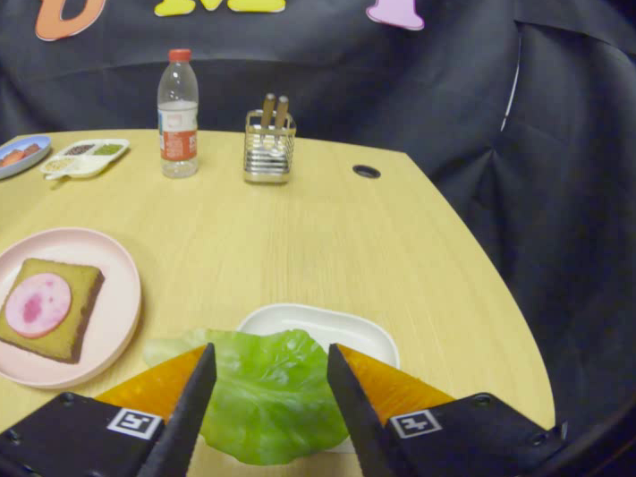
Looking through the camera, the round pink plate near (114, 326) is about 0.186 m away.
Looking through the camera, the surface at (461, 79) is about 0.637 m away.
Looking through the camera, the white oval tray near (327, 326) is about 0.248 m away.
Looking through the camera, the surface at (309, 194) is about 0.437 m away.
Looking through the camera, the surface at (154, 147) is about 0.496 m away.
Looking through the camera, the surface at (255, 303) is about 0.260 m away.
